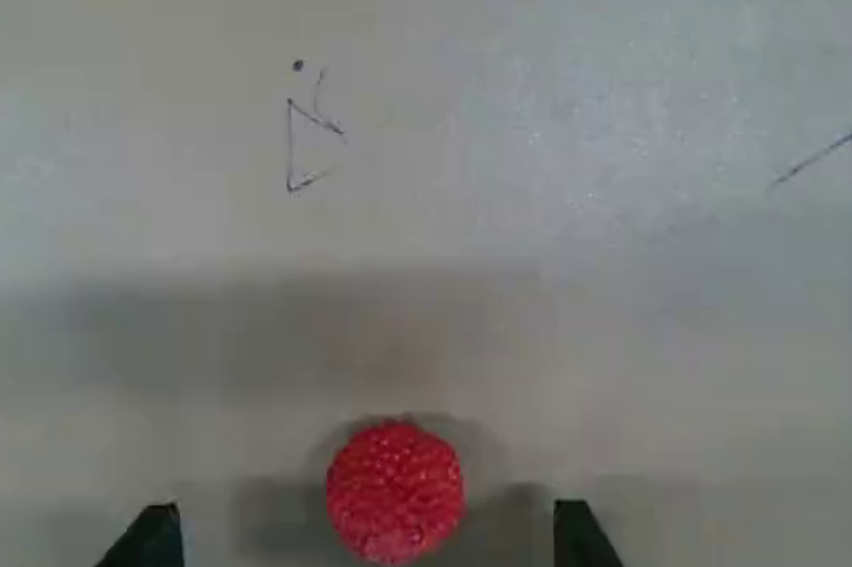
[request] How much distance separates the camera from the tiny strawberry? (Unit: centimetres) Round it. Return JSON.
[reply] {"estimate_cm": 14}
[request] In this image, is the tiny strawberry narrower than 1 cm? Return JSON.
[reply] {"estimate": false}
